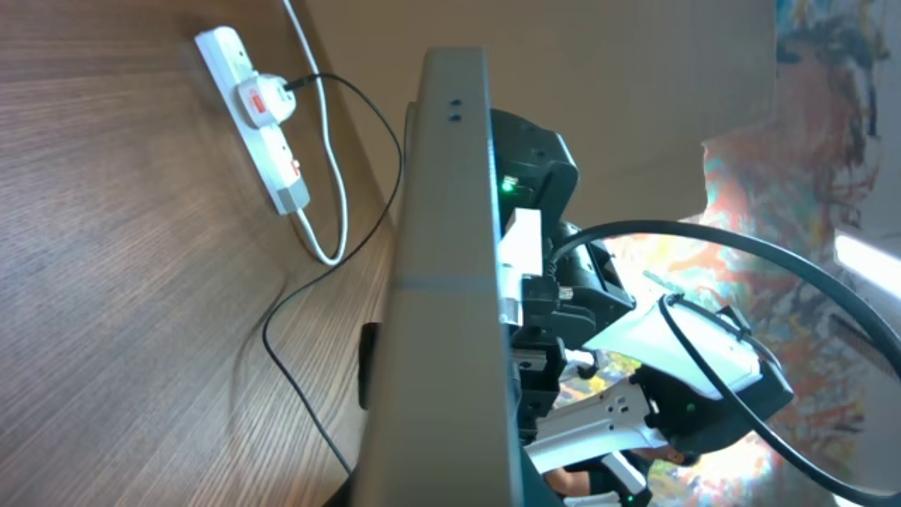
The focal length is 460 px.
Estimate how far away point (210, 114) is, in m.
0.448
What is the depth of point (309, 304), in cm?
54.2
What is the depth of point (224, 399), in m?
0.368
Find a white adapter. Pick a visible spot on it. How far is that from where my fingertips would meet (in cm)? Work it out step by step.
Where the fingertips would meet: at (446, 416), depth ≈ 9.5 cm
White adapter: at (261, 104), depth ≈ 46.3 cm
Forward = object depth − fingertip depth = 46.3 − 9.5 = 36.8 cm
Right of the fingertips ≈ -19.3 cm
Down from the fingertips ≈ -18.6 cm
Straight-line distance = √(forward² + right² + down²) = √(36.8² + (-19.3)² + (-18.6)²) = 45.5 cm
